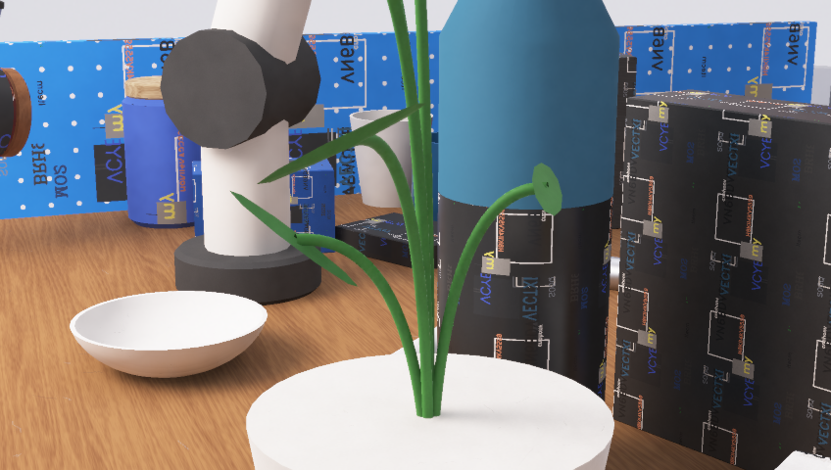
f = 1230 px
1. Tell me the distance between the camera and the bowl at (x=169, y=330). [meters]
0.865 meters.
2. Report the point-to-point distance between the spot at (x=389, y=389) and the bowl at (x=169, y=330). [meters]
0.438 meters.
3. Tell me if the spot at (x=546, y=347) is beyond 1.1 meters from the camera.
No.
